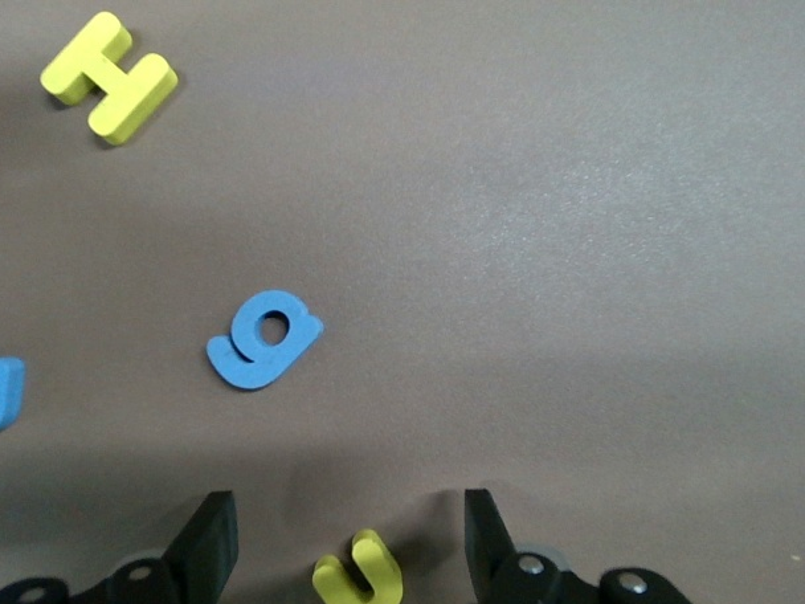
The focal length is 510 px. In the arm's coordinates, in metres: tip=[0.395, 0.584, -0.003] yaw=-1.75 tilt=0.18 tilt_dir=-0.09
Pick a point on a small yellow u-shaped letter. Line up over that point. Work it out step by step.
Small yellow u-shaped letter: at (384, 586)
Going straight down, the gripper lands at: (350, 506)
Error right in the picture ≈ 0.011 m
Error up in the picture ≈ -0.021 m
Picture right, in the arm's axes = (cos(yaw), sin(yaw)) = (cos(-1.75), sin(-1.75)) = (-0.178, -0.984)
Picture up, in the arm's axes = (-sin(yaw), cos(yaw)) = (0.984, -0.178)
Move = error right × picture right + error up × picture up = 0.011 × (-0.178, -0.984) + (-0.021) × (0.984, -0.178) = (-0.023, -0.007) m
Target = tip + move = (0.395, 0.584) + (-0.023, -0.007) = (0.372, 0.577) m
Distance to move = √((-0.023)² + (-0.007)²) = 0.024 m
Lined up before moving (within 0.02 m)? 0.024 ≥ 0.02, so no
